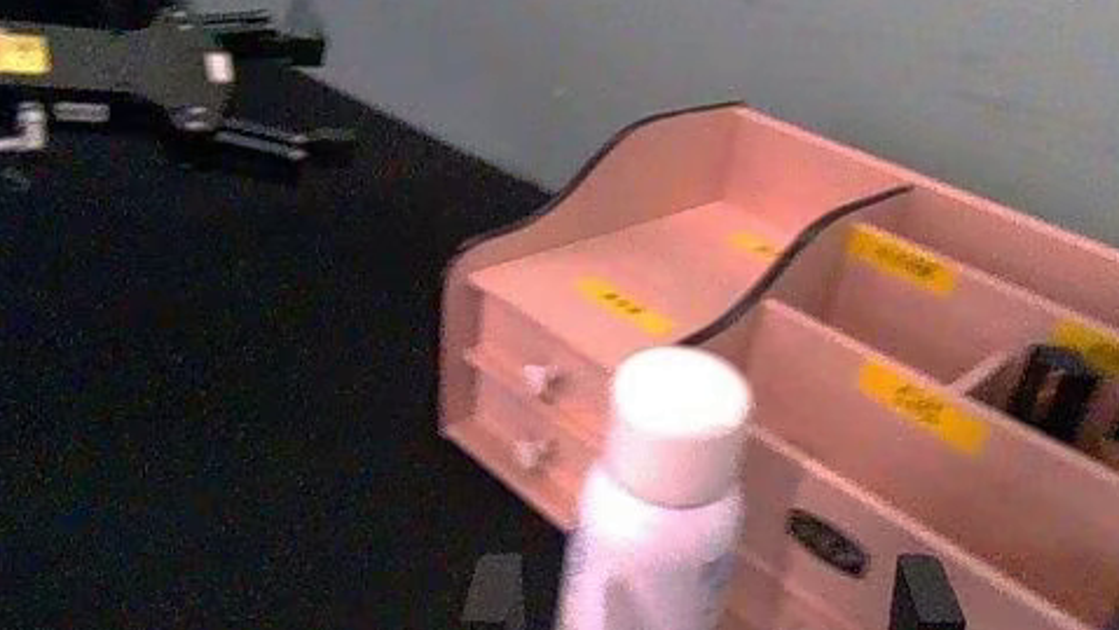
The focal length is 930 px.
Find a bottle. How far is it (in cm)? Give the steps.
Pixel: (649, 560)
Edge pixels: (566, 561), (722, 590)
Apparent size = √((722 − 566)² + (590 − 561)²) = 159 px
True size ≈ 4.2 cm
Depth = focal length × true size ÷ apparent size = 930 × 4.2 ÷ 159 = 24.6 cm
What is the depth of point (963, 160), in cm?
50.1
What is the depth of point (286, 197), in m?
0.62
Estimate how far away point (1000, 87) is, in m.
0.48
